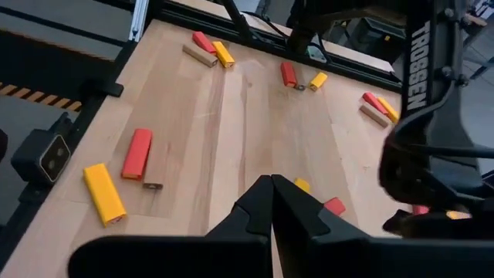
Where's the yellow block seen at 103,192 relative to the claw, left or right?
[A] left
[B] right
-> [A]
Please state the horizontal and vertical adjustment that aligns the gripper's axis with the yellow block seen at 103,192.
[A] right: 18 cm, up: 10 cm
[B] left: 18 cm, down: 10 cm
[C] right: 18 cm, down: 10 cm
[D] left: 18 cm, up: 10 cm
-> [B]
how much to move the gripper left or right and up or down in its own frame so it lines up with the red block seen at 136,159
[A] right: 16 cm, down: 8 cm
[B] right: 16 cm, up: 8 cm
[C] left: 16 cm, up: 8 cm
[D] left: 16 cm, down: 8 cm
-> [D]
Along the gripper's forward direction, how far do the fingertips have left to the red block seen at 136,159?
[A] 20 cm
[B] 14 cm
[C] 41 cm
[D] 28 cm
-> [A]
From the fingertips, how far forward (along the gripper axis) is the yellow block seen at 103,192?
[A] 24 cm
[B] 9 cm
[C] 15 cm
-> [C]
